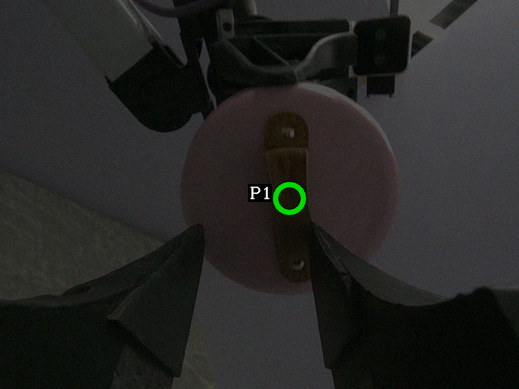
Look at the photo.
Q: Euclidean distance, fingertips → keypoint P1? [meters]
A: 0.023 m
